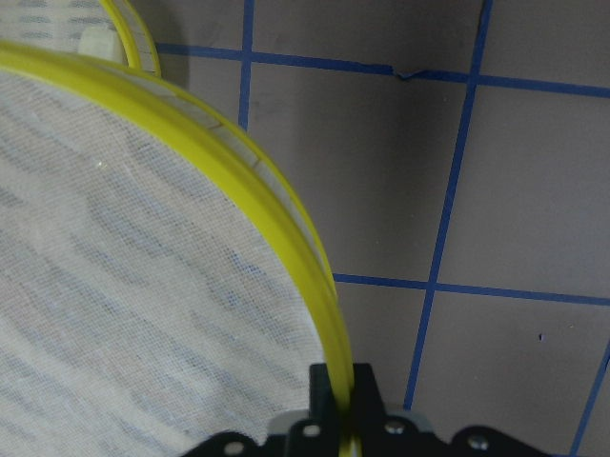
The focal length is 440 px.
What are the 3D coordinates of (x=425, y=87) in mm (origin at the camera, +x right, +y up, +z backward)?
(124, 149, -465)

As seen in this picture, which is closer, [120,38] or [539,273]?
[120,38]

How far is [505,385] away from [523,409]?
1.92 inches

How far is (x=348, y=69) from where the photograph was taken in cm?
46.1

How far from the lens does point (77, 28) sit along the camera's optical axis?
0.426 m

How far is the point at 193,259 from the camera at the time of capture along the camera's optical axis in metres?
0.157

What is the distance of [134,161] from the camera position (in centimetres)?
14.4

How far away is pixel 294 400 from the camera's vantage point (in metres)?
0.166

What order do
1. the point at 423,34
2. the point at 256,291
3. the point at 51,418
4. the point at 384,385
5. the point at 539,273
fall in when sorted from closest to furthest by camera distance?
the point at 256,291 < the point at 51,418 < the point at 423,34 < the point at 539,273 < the point at 384,385

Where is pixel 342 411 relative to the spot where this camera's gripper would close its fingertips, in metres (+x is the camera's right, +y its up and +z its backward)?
(-0.001, 0.001, 0.024)

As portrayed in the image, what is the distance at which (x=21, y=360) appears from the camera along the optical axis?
7.04 inches

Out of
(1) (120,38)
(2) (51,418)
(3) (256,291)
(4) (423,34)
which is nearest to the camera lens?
(3) (256,291)

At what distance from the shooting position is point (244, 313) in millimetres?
161

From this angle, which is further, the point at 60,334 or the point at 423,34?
the point at 423,34

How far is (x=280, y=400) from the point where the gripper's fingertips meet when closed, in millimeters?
25

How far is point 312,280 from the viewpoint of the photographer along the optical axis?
0.392 feet

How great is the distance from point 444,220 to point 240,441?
0.443 metres

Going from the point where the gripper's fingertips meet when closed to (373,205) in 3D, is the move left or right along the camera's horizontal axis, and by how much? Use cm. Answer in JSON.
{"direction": "right", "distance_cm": 6.3}

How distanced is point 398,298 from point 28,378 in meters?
0.424

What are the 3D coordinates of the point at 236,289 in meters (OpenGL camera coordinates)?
(-0.025, -0.022, -0.157)

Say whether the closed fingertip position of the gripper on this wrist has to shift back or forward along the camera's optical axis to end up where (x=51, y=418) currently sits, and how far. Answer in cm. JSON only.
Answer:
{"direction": "forward", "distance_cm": 2.9}

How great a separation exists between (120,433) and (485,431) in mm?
154

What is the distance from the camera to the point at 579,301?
21.13 inches

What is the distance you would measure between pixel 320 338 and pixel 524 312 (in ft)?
1.626

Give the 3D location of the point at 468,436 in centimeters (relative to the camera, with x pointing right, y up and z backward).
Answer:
(3.9, -5.0, -10.7)

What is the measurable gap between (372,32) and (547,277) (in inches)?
13.69

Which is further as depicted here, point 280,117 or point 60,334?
point 280,117
